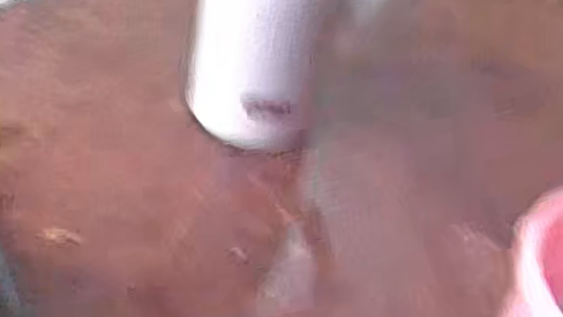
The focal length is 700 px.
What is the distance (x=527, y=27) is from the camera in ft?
3.719

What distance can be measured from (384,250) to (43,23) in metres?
0.529

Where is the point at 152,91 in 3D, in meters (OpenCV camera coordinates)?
(-0.151, -0.078, 0.806)

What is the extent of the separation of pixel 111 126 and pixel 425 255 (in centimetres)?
33.7

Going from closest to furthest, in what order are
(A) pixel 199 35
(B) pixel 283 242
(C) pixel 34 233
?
(C) pixel 34 233, (B) pixel 283 242, (A) pixel 199 35

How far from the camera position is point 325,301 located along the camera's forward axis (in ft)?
1.971

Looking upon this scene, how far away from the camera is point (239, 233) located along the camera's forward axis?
639 millimetres

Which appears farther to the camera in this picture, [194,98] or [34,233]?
[194,98]

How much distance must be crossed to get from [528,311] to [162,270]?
28.7 cm

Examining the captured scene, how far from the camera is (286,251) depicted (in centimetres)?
64.0

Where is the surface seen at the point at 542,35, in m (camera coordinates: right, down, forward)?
(0.384, -0.185, 1.113)

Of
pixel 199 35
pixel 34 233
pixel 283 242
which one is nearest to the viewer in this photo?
pixel 34 233

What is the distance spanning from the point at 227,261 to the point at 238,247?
0.017 m

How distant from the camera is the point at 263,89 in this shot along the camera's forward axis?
708mm

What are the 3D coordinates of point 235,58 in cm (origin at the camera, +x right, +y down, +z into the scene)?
(-4.7, -10.0, 70.1)

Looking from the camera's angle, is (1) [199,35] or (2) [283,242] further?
(1) [199,35]

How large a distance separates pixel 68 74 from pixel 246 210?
31.2 centimetres

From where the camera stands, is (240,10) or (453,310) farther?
(240,10)

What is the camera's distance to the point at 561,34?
109.1 cm

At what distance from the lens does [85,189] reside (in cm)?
62.2

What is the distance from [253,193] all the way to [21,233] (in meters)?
0.223

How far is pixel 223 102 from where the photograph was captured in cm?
72.4

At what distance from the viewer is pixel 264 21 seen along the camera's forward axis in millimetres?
682
